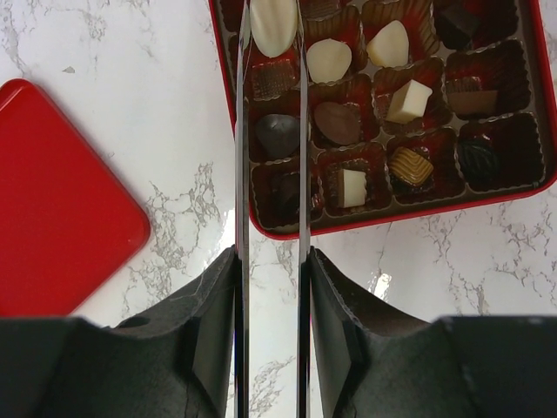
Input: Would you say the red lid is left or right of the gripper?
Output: left
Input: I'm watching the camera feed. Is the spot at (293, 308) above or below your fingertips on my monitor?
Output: below
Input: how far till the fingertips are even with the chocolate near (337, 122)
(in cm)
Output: 11.9 cm
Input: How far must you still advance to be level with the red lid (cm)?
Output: 10.2 cm
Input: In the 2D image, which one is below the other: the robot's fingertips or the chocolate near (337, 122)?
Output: the robot's fingertips
